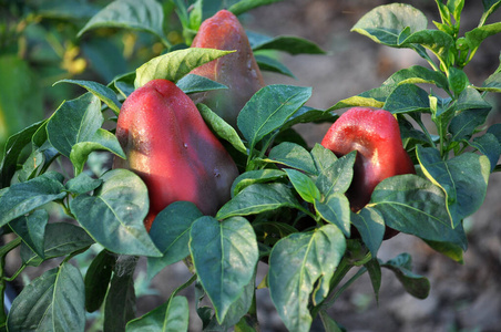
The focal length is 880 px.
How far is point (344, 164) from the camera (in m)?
0.605
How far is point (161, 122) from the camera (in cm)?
59.7
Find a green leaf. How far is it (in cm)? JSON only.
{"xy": [223, 259], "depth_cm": 56.1}
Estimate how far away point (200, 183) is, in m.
0.609
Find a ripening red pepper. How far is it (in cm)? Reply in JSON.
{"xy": [173, 149], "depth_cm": 60.0}
